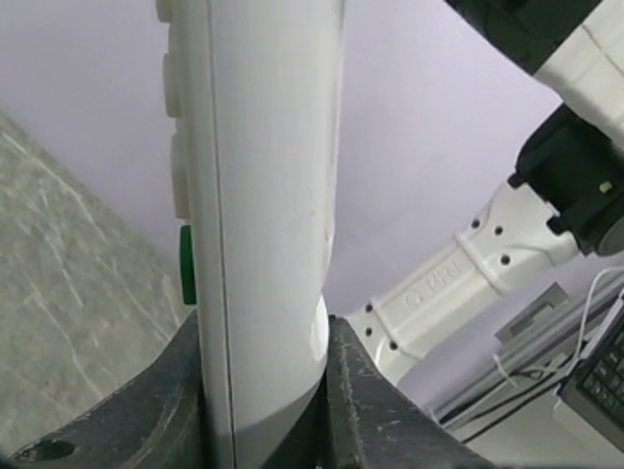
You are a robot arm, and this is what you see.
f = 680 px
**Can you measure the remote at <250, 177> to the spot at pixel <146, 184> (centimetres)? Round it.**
About 74 cm.

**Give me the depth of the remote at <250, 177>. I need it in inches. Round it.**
About 3 in.

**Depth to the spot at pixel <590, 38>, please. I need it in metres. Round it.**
Roughly 0.31 m from the viewpoint.

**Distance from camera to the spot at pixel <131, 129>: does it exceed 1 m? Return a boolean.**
false

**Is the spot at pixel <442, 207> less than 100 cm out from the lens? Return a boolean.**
true

